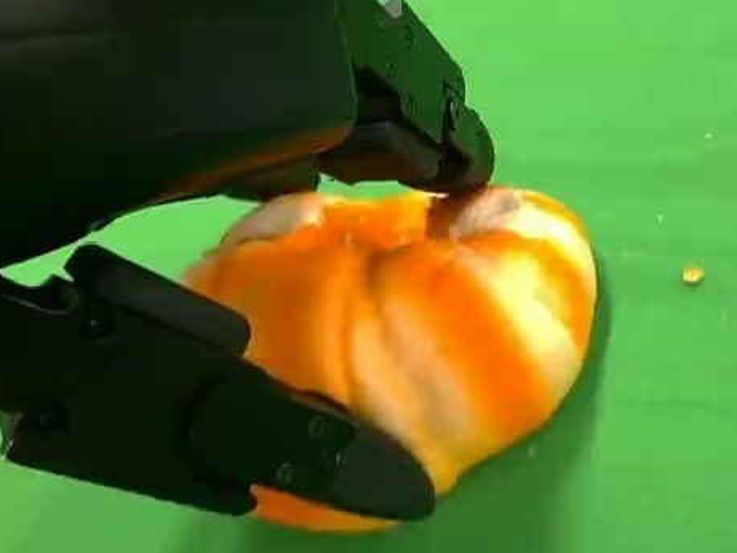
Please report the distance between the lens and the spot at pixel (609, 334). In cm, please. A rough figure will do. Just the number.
15
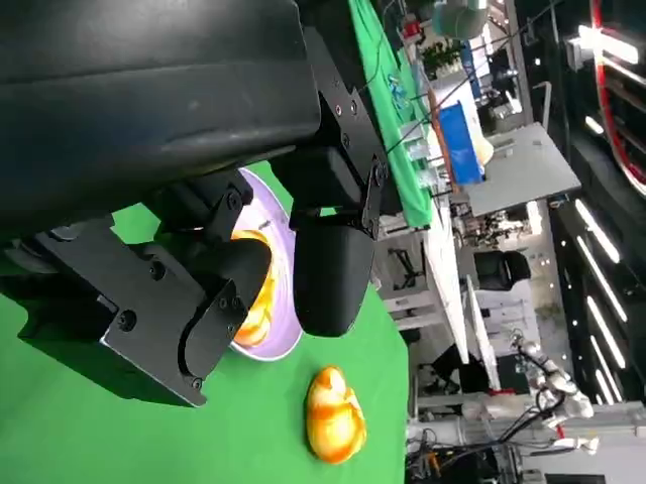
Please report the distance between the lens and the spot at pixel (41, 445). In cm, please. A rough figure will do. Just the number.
20
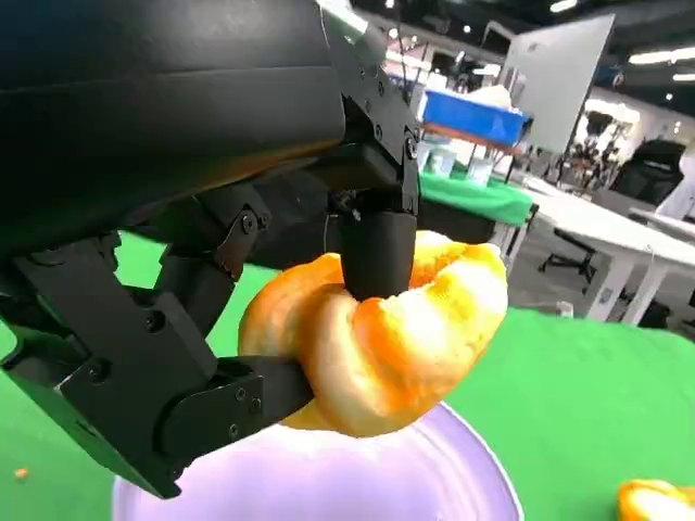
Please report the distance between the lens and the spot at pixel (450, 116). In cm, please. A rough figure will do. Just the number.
99
